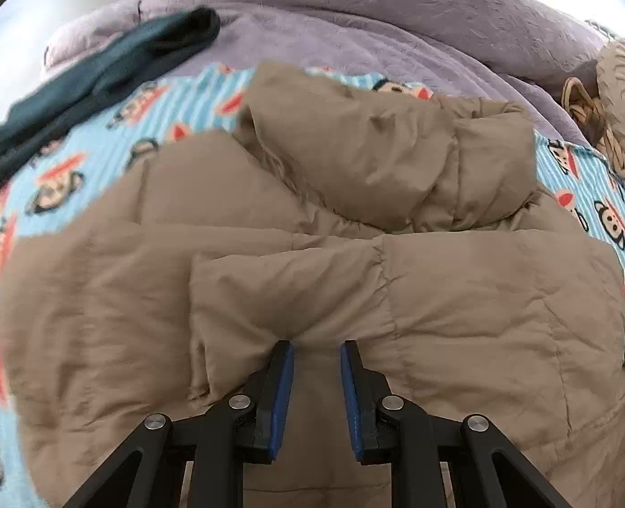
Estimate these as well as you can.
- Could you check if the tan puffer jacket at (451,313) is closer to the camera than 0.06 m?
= no
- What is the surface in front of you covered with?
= A light blue striped cloth with cartoon animals
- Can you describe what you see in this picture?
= Two black gripper fingers with blue tips are over a folded tan padded jacket, which lies on a light blue striped cloth with a cartoon animal print, with plush purple-grey fabric behind it and a dark teal cloth at the upper left.
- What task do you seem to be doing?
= Probably folding a tan padded jacket
